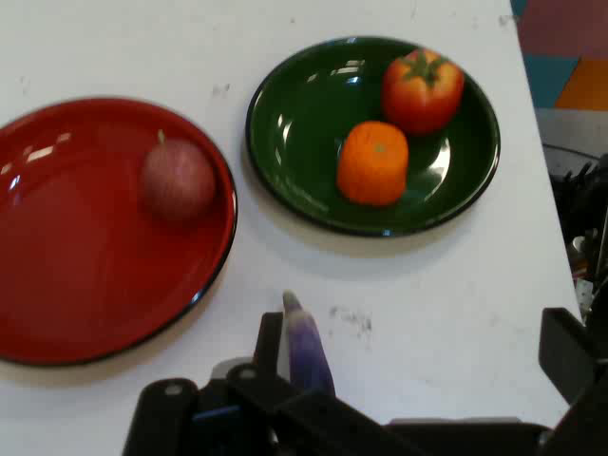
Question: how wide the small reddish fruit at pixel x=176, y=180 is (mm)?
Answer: 60 millimeters or so.

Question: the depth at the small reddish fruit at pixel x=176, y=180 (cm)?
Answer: About 45.4 centimeters.

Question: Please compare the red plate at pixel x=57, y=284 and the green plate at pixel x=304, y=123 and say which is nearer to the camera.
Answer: The red plate is closer to the camera.

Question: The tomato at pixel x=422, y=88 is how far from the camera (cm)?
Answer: I'd estimate 49.5 centimeters.

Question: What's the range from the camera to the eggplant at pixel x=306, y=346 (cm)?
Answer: That's 40.3 centimeters.

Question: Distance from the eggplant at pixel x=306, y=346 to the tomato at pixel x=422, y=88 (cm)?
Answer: That's roughly 24.4 centimeters.

